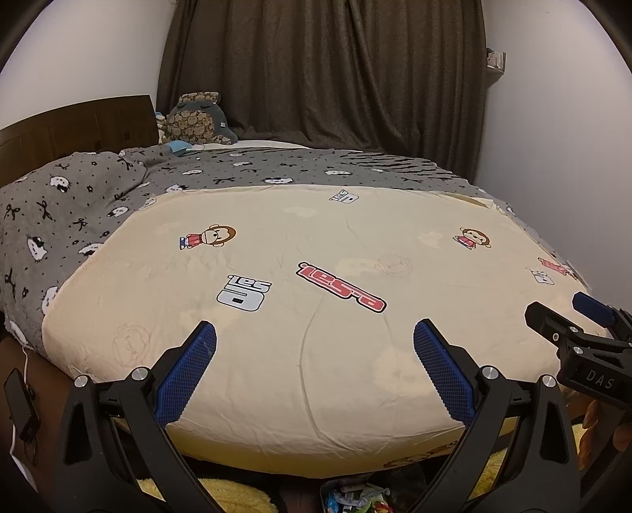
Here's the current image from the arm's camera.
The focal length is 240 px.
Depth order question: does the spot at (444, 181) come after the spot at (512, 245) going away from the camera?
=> Yep.
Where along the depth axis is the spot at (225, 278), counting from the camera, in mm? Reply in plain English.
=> The range from the camera to the spot at (225, 278) is 345 mm.
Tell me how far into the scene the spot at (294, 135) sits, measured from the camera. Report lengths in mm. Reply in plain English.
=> The depth at the spot at (294, 135) is 1525 mm.
